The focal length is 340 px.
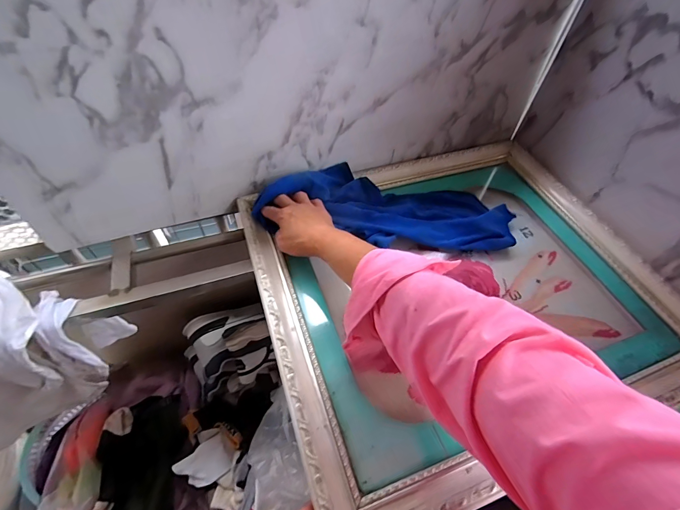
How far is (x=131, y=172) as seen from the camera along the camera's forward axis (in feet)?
1.472

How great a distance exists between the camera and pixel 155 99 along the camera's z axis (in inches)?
15.53

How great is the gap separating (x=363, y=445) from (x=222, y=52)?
45.4cm

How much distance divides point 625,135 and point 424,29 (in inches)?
13.28

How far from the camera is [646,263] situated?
1.582 feet

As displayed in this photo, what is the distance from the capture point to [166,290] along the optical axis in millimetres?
482

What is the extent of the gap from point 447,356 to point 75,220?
0.505 m

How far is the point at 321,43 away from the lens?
0.409m

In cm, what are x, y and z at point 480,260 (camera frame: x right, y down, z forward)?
(21.3, 0.8, 51.1)

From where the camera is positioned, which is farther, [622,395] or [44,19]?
[44,19]

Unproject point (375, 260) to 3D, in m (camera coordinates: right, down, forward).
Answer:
(0.035, 0.006, 0.335)

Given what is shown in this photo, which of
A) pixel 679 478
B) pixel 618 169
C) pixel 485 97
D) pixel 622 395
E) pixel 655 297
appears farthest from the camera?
pixel 485 97

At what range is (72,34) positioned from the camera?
1.067ft

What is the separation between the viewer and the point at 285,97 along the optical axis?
17.59 inches

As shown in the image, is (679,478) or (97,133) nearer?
(679,478)

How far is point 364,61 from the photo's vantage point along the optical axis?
0.448 metres

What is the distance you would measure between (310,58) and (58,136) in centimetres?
30.7

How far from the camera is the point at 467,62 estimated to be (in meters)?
0.517

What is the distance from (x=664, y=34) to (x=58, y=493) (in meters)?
1.171

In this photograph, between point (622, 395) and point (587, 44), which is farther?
point (587, 44)

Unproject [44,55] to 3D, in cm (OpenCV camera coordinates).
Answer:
(-28.8, -19.5, 32.9)

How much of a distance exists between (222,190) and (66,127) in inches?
7.63

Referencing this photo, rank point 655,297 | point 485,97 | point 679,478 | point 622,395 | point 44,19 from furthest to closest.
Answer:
point 485,97 > point 655,297 > point 44,19 > point 622,395 > point 679,478
